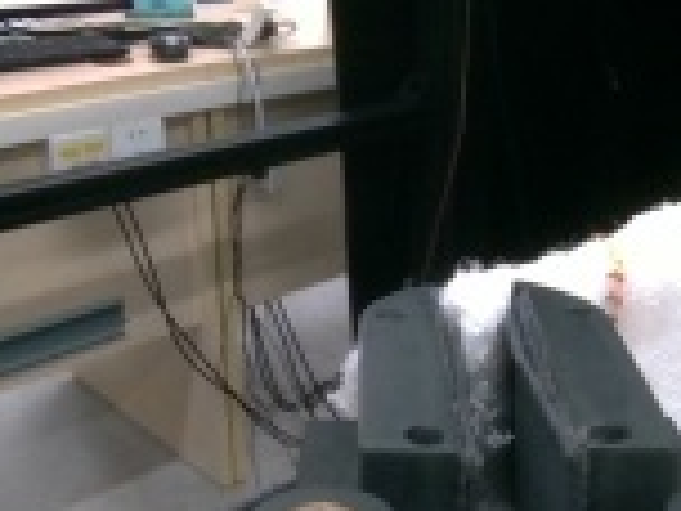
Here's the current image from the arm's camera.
**Which is the more distant of the spot at pixel (504,392) and the spot at pixel (472,132)?**
The spot at pixel (472,132).

**Which is the more distant of the spot at pixel (414,262) and the spot at pixel (15,423)?**
The spot at pixel (15,423).

**how far apart the spot at pixel (504,392) and the spot at pixel (226,73)**
Approx. 4.6 ft.

